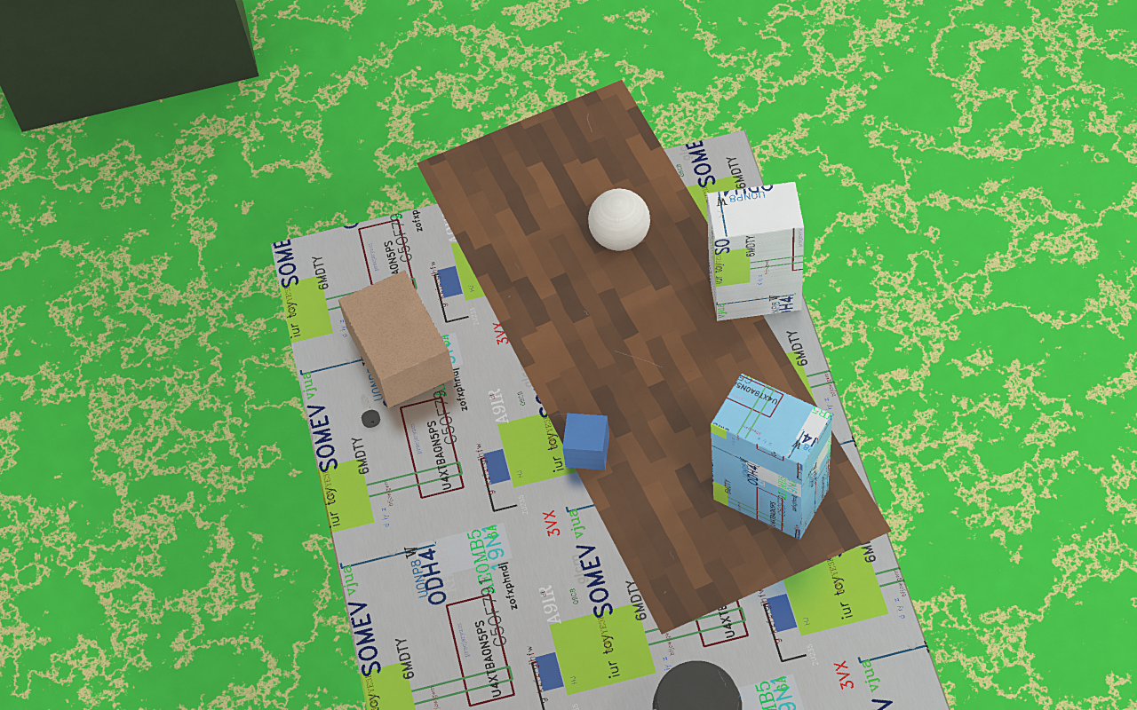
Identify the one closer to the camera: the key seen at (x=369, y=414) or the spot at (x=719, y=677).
the spot at (x=719, y=677)
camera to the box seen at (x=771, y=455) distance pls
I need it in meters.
The depth is 2.12 metres.
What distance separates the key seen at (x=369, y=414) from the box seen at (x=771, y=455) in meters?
About 0.46 metres apart.
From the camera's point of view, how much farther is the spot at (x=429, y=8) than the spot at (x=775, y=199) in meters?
1.40 metres farther.
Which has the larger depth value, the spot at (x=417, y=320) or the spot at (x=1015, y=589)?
The spot at (x=1015, y=589) is deeper.
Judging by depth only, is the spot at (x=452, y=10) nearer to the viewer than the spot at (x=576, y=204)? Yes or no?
No
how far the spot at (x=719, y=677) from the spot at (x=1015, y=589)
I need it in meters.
My estimate is 1.13 metres.
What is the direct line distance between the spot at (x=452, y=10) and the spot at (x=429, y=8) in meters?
About 0.04 metres, straight-line.
